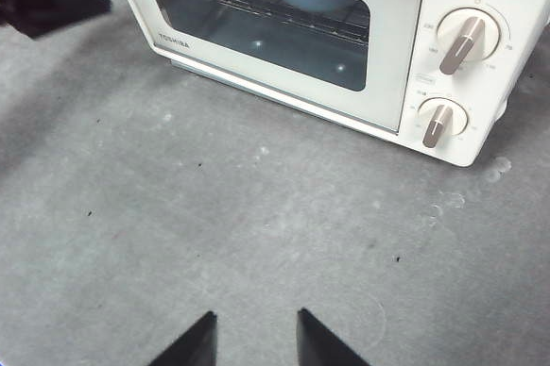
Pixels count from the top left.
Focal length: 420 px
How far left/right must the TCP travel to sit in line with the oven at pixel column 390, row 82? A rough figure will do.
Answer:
4 in to the right
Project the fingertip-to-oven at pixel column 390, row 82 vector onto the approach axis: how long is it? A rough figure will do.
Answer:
approx. 10 in
